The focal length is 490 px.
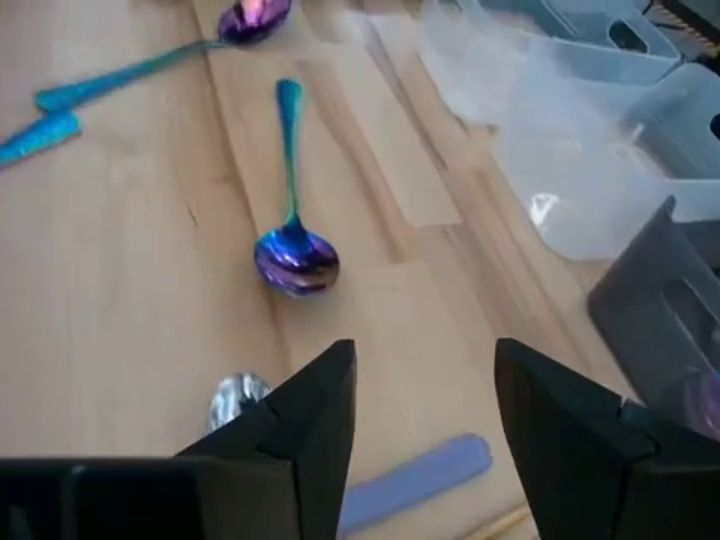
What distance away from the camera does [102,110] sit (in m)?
0.297

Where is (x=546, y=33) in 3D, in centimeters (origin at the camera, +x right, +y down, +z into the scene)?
(21.4, -27.0, 54.5)

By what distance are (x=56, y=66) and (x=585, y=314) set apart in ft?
1.185

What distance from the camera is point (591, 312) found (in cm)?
29.7

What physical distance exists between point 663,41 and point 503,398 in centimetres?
43.7

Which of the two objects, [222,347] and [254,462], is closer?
[254,462]

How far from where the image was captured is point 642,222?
0.283 metres

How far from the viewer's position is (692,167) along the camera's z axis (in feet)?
1.328

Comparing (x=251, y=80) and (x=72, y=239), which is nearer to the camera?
(x=72, y=239)

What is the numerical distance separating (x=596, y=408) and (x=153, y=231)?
234 mm

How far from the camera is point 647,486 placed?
5.5 cm

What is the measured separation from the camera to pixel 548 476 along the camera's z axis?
0.080 metres

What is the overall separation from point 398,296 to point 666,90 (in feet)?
1.048

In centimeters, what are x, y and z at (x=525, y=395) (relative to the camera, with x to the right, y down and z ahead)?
(3.1, 2.3, 8.8)

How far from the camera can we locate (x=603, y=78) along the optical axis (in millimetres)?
375

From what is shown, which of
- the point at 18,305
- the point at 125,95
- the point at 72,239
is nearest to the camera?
the point at 18,305

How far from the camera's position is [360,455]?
0.211 metres

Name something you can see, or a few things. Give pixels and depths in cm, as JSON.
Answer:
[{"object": "dark grey bin", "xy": [690, 324], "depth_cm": 23.3}, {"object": "silver spoon bowl", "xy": [234, 398], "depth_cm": 19.6}, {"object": "lilac handle", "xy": [420, 479], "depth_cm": 20.5}]
